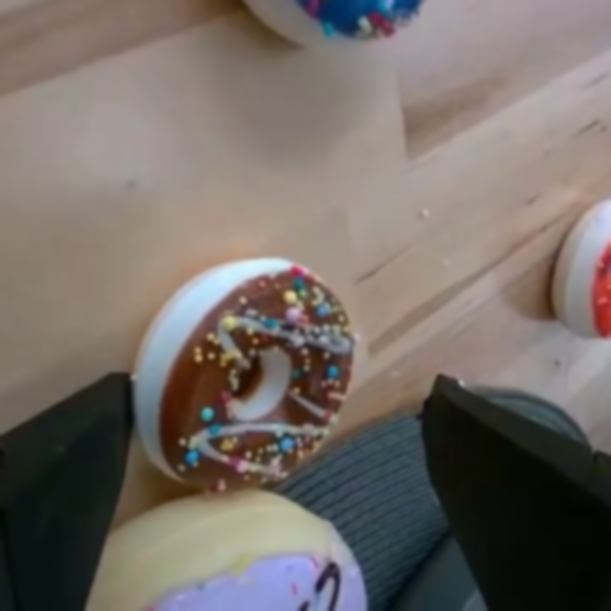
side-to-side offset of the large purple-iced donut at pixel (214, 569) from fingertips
1.4 cm left

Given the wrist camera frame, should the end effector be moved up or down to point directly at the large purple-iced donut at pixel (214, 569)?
down

